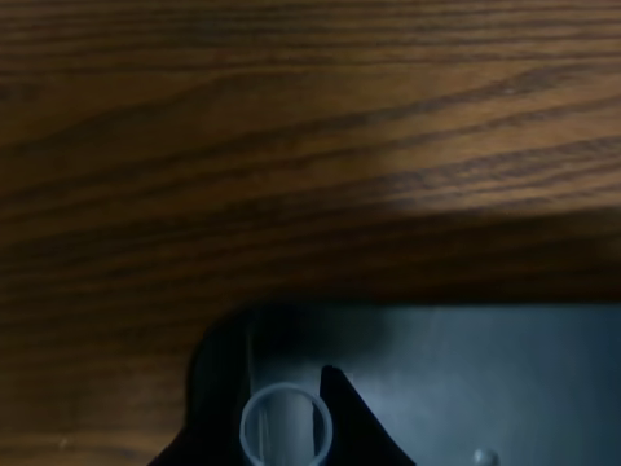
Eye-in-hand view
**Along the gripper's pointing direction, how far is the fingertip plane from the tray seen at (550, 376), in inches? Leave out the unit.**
1.4

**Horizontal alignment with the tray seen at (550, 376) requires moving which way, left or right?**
right

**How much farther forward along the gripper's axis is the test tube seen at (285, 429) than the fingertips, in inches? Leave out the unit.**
0.9

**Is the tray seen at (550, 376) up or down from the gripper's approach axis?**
down

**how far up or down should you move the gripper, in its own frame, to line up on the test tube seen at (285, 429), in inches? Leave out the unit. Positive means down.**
1.6

